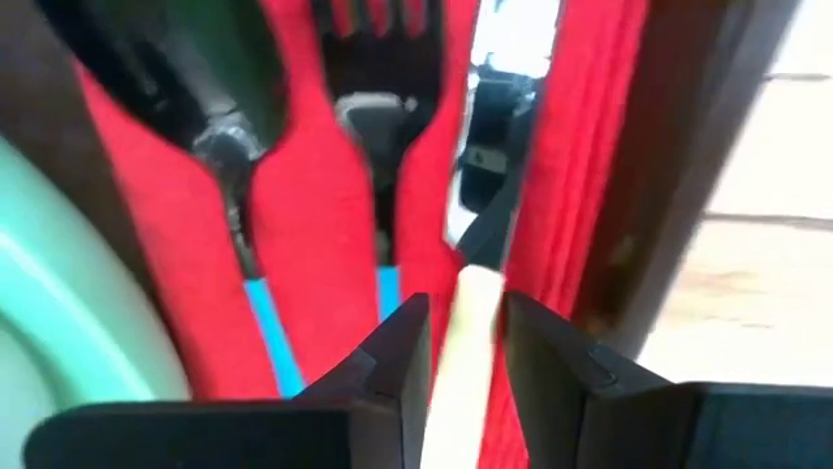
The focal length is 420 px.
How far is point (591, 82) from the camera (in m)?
0.078
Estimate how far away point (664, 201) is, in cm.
8.4
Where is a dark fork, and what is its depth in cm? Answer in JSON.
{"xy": [383, 65], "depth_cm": 8.4}
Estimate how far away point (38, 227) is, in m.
0.083
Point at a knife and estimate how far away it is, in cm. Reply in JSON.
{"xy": [516, 28], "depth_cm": 7.7}
